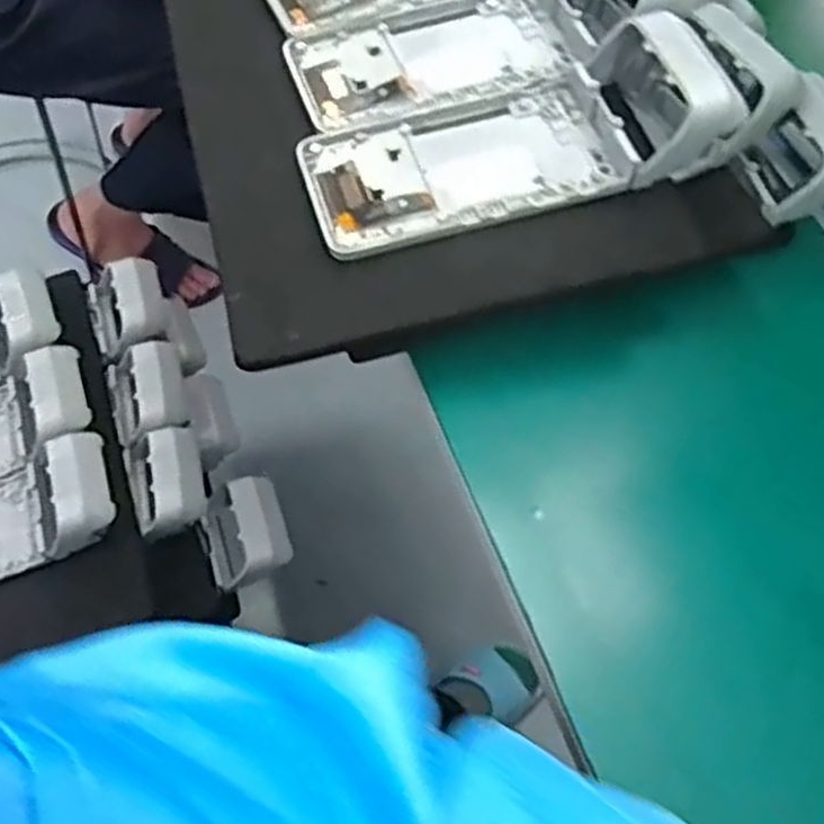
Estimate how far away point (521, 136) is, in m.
0.43
